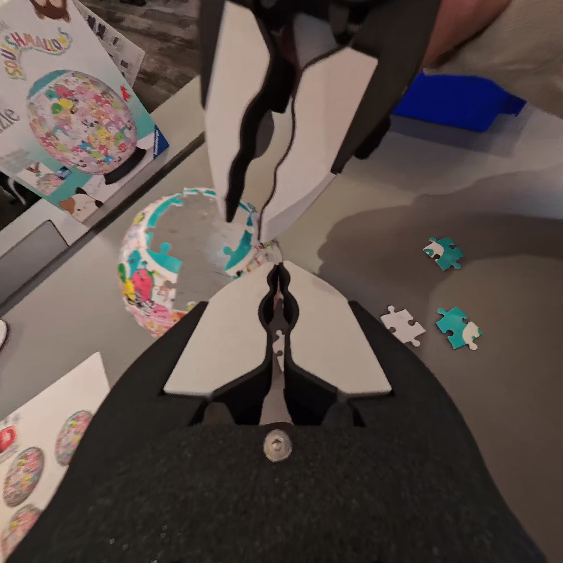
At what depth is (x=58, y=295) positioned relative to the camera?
319 millimetres

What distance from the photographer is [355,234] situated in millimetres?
265

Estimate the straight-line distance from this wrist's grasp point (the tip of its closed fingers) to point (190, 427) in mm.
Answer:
102

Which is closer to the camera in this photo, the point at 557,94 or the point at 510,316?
the point at 557,94

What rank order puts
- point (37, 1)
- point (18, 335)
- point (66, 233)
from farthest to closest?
point (66, 233) > point (18, 335) > point (37, 1)

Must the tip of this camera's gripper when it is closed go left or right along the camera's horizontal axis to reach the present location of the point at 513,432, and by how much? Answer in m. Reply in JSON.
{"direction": "right", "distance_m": 0.171}

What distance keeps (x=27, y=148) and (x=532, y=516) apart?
0.581m

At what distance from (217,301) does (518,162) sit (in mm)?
357

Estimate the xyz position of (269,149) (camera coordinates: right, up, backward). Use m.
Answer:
(-0.018, 0.197, -0.352)

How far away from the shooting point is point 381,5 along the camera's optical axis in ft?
0.265

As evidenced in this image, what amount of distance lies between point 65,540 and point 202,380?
0.034 meters

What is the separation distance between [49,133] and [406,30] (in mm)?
404

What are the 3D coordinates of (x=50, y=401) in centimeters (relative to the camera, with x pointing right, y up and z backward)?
(-25.2, -13.1, -25.8)

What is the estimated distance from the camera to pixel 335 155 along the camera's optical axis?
0.104 m

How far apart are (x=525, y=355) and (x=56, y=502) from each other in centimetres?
27.9

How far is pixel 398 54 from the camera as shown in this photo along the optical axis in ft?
0.276

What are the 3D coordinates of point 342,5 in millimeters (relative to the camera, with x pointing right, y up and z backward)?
(22, 98, -84)

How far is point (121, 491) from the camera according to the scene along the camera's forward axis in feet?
0.140

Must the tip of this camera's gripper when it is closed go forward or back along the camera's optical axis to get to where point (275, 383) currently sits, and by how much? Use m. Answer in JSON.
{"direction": "forward", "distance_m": 0.077}

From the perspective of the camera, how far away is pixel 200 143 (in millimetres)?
392

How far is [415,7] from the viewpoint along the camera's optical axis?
0.257ft

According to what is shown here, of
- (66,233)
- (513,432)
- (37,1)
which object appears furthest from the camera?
(66,233)

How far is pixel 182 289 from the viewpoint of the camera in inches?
5.50

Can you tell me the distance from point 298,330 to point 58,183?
422 millimetres

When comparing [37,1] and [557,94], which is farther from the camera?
[37,1]

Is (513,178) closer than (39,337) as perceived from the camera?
Yes

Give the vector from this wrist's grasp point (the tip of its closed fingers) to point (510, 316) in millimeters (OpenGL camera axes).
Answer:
(198, -40, -59)
